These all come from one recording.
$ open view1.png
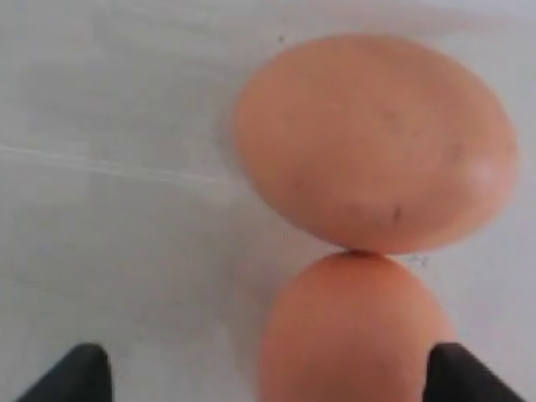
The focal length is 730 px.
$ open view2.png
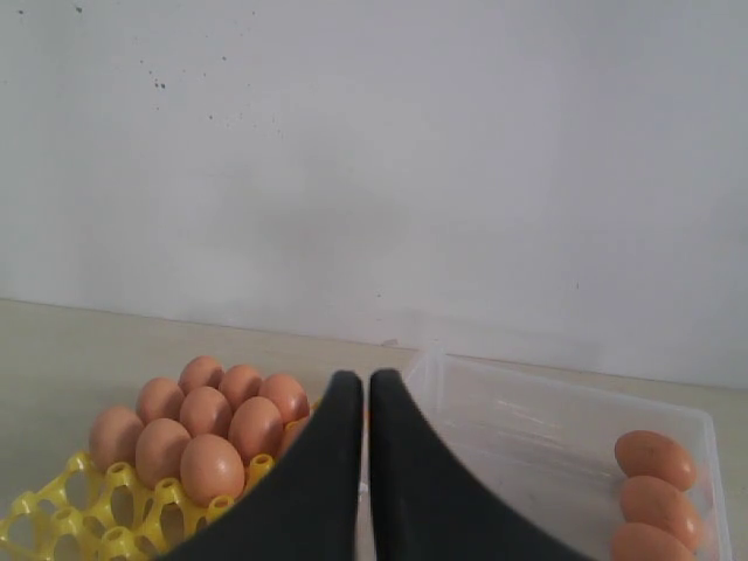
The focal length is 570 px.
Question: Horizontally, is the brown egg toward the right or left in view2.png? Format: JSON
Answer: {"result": "left"}

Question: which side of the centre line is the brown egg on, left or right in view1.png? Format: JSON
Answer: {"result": "right"}

